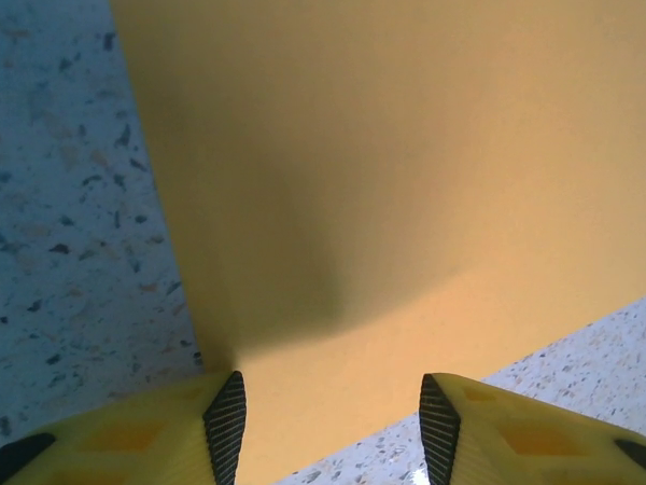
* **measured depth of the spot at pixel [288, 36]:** 74 millimeters
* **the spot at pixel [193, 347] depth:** 88 millimeters
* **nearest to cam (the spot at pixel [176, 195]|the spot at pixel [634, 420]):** The spot at pixel [176, 195]
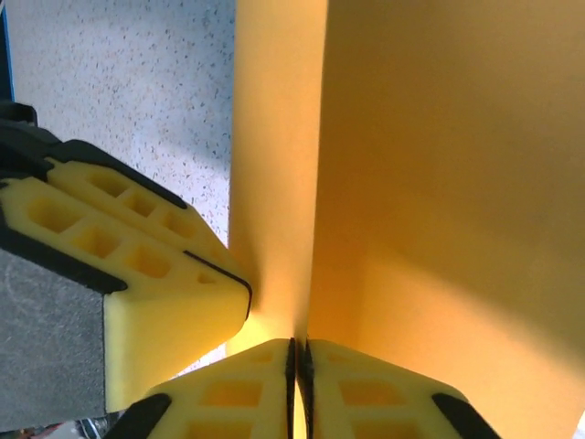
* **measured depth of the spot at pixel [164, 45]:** 207 millimeters
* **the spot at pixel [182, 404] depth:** 61 millimeters
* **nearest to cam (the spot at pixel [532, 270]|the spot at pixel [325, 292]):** The spot at pixel [532, 270]
